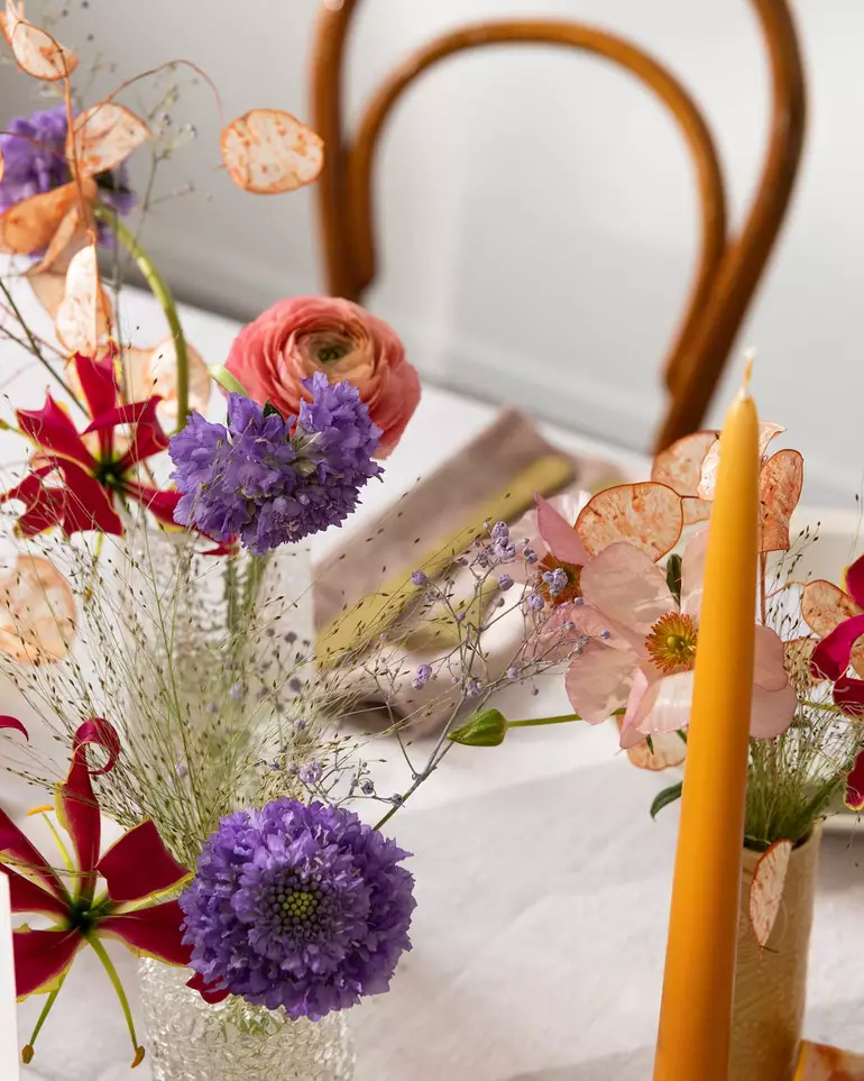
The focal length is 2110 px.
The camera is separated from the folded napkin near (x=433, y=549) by 85.5 cm.
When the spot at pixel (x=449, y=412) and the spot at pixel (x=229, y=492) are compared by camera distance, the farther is the spot at pixel (x=449, y=412).
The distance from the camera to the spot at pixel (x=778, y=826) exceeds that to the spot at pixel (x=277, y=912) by 9.3 cm.
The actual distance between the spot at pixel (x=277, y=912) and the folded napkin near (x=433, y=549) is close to 38.4 cm.
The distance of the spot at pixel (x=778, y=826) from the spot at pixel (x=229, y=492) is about 18.4 cm.
